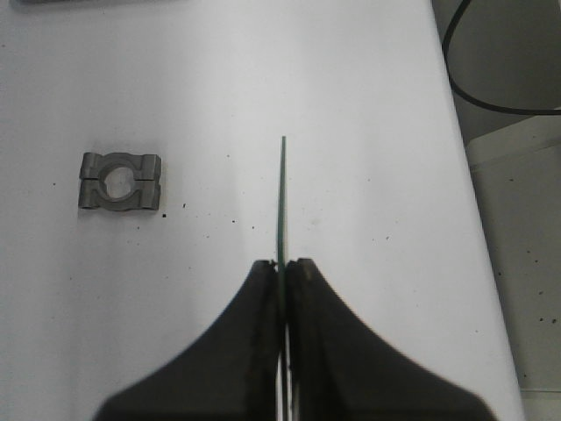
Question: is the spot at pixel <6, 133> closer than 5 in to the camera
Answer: No.

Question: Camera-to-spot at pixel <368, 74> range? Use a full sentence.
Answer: Relative to the camera, the spot at pixel <368, 74> sits at a depth of 12.6 in.

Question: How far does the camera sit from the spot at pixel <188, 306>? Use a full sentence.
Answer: The distance between the lens and the spot at pixel <188, 306> is 11.0 in.

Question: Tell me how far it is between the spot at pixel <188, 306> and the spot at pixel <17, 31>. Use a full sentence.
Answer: The segment joining the spot at pixel <188, 306> and the spot at pixel <17, 31> has a length of 10.0 in.

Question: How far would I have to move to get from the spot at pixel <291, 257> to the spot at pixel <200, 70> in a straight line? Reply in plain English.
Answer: Straight-line distance, the spot at pixel <291, 257> to the spot at pixel <200, 70>: 6.2 in.

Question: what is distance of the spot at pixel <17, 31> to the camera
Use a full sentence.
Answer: The spot at pixel <17, 31> sits 13.4 in from the camera.

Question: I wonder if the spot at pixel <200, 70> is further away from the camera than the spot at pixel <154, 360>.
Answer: Yes.

